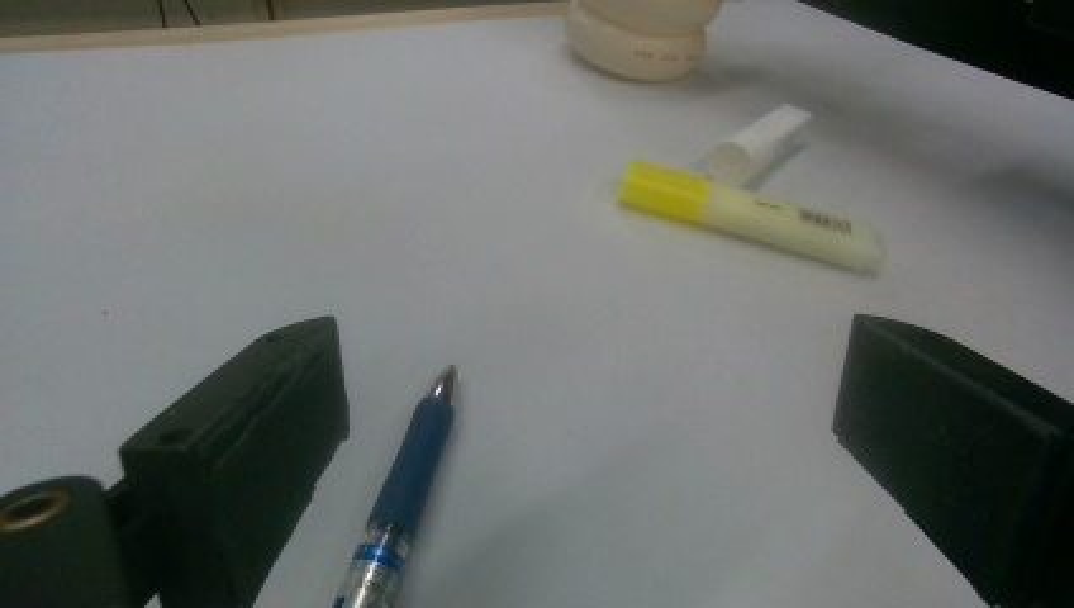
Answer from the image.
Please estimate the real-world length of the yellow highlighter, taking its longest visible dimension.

I'd guess 0.119 m.

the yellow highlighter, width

0.020 m or so.

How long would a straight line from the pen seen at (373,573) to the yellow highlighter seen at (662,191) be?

Just about 0.197 m.

